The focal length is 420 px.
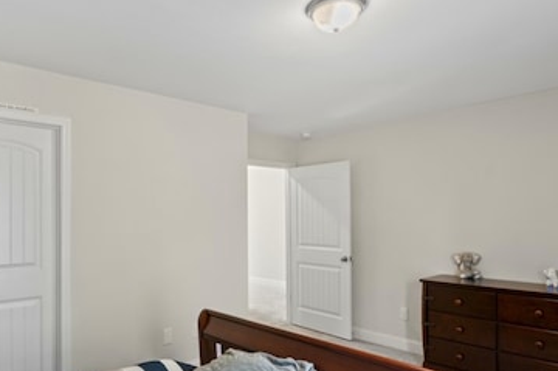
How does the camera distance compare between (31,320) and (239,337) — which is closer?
(239,337)

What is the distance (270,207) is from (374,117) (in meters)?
3.60

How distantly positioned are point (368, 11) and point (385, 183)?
2.60 meters

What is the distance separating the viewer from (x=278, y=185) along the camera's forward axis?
24.5 feet

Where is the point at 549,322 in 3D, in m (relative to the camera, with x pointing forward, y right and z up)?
(3.14, 1.84, -0.96)

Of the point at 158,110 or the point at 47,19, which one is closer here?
the point at 47,19

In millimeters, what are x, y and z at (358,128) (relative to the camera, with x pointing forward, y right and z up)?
(4714, 809, 590)

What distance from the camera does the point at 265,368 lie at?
5.28 feet

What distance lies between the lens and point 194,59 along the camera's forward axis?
8.70 feet

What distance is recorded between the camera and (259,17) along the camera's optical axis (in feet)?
7.07

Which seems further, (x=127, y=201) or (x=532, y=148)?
(x=532, y=148)

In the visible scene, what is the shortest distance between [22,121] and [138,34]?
1.03 meters

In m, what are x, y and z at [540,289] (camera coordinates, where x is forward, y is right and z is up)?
(3.32, 1.87, -0.77)

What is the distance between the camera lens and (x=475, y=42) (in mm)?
2603

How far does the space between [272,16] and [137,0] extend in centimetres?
64

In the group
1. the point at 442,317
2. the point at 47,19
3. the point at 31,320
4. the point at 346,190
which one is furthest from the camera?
the point at 346,190

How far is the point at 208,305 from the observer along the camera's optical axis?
353 centimetres

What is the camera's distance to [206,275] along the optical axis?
3.54 metres

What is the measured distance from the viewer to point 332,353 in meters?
1.69

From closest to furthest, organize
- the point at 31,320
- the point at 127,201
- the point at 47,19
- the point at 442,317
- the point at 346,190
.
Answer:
the point at 47,19 → the point at 31,320 → the point at 127,201 → the point at 442,317 → the point at 346,190

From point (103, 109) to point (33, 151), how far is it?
0.58 m

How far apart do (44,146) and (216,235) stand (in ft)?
5.13

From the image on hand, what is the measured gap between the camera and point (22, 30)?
2.12m
